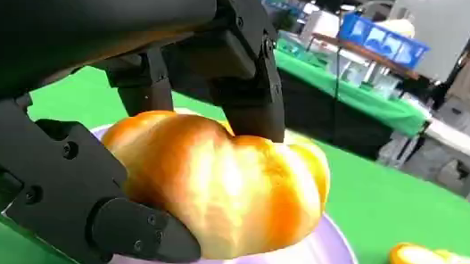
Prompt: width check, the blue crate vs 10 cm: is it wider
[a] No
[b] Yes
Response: a

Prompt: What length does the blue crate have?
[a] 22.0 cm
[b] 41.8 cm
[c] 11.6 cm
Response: a

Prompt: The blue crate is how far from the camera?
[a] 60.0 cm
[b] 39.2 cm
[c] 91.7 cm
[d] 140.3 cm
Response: c

